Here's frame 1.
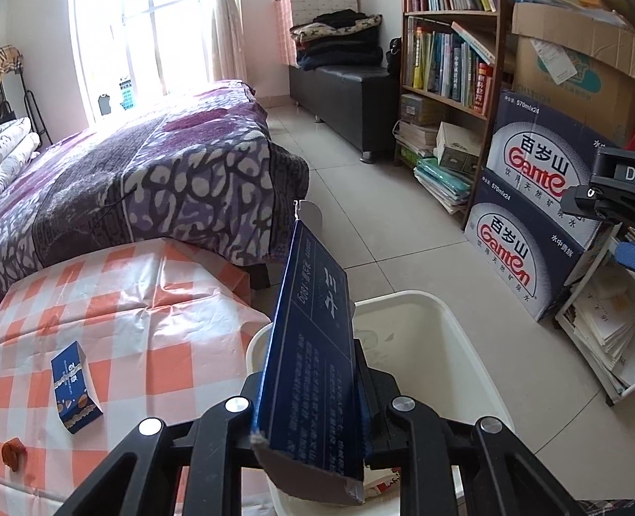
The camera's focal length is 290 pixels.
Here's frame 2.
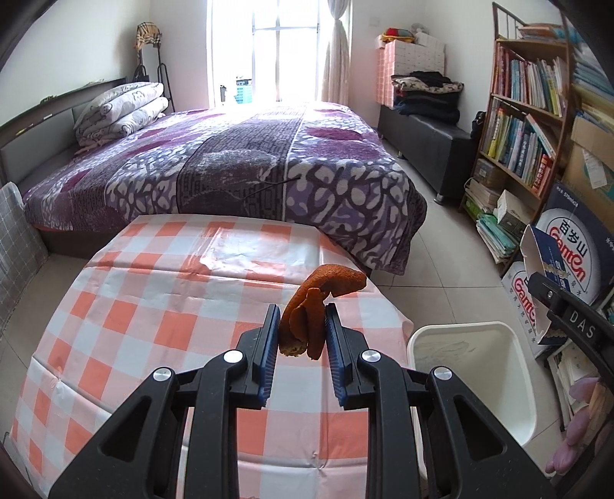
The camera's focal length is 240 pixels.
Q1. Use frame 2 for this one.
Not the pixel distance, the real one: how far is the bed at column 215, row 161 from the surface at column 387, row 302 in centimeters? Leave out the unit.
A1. 47.0

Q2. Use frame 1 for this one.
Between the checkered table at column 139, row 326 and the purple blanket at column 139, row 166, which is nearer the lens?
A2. checkered table

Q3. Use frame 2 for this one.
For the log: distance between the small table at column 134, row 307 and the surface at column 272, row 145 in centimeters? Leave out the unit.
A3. 49.8

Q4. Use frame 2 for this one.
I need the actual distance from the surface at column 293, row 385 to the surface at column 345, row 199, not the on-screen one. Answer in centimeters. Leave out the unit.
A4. 36.6

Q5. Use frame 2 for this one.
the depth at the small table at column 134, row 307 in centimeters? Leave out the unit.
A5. 29.6

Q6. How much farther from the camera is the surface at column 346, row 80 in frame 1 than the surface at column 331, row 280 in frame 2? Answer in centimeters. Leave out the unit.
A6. 93.8

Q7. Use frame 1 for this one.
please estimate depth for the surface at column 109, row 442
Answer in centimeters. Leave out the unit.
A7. 18.6

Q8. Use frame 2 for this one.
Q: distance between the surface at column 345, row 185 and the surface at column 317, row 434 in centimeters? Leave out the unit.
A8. 43.6

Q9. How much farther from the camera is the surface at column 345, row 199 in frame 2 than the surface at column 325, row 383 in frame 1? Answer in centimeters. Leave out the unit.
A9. 39.9

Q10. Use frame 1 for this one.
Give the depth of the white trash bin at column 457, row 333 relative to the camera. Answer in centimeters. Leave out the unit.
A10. 27.5

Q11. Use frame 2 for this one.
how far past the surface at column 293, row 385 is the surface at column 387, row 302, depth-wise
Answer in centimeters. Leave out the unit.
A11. 9.8

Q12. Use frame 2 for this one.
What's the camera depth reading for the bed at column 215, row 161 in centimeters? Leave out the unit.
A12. 50.0

